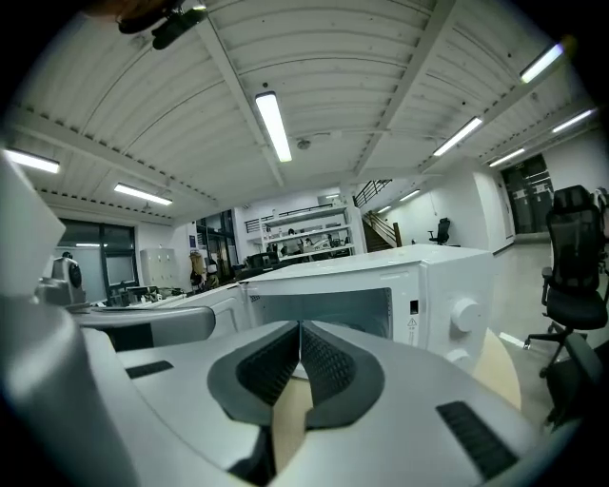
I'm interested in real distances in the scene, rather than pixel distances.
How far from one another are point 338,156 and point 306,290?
3.310m

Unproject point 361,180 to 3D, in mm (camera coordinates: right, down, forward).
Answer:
(1546, -1829, 3376)

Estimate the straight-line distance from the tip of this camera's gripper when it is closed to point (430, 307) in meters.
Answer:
0.180

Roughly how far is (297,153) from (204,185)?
214.4 centimetres

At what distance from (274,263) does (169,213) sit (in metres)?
4.248

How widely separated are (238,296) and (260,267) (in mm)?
1065

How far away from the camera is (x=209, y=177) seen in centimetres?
248.1

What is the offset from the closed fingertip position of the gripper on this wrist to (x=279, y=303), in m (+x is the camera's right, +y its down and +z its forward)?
(-0.060, 0.108, 0.311)

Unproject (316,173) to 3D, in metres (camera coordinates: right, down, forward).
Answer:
(0.366, -1.910, 3.315)

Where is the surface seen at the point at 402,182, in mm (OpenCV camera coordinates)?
(3426, -2338, 4071)

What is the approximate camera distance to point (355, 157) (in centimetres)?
279.6

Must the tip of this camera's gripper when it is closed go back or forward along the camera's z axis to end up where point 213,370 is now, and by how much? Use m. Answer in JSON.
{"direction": "back", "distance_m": 0.059}

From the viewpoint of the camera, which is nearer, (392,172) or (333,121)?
(333,121)

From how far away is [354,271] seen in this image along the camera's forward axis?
0.680ft

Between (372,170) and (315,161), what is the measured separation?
169.1 centimetres

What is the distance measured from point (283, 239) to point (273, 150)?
174.4 cm

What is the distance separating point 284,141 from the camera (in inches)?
65.05

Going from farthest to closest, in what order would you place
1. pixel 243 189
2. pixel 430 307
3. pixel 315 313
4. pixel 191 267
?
pixel 191 267 > pixel 243 189 > pixel 315 313 > pixel 430 307

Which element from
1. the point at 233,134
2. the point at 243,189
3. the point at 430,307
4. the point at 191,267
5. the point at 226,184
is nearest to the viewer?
the point at 430,307

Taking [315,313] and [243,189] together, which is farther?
[243,189]

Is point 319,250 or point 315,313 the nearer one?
point 315,313

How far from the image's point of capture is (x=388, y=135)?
2.032 metres

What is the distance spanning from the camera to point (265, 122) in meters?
1.274

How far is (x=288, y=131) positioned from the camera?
73.44 inches

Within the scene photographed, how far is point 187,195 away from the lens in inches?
101.64

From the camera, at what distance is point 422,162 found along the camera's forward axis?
2.936 metres

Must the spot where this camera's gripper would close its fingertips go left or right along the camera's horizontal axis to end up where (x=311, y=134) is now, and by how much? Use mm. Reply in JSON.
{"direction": "right", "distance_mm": 163}
